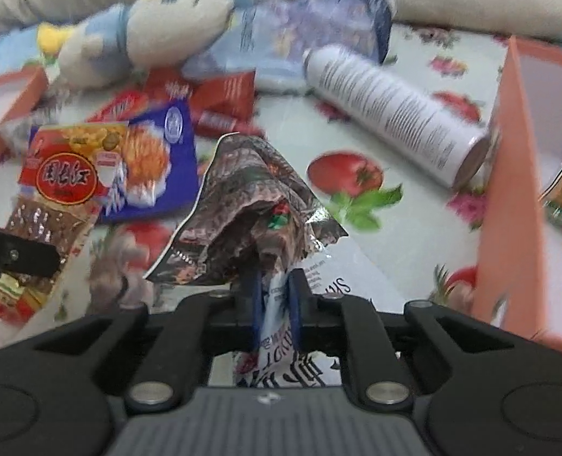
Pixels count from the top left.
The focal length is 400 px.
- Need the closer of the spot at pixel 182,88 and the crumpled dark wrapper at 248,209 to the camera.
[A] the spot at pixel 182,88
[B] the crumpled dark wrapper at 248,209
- B
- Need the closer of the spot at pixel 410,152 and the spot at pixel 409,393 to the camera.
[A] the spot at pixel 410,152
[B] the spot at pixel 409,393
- B
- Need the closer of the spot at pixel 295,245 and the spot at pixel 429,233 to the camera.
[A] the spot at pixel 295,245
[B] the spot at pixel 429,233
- A
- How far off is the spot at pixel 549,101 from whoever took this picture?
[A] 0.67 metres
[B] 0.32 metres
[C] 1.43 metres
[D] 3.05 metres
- B
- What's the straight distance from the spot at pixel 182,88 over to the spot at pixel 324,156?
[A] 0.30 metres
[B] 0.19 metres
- B
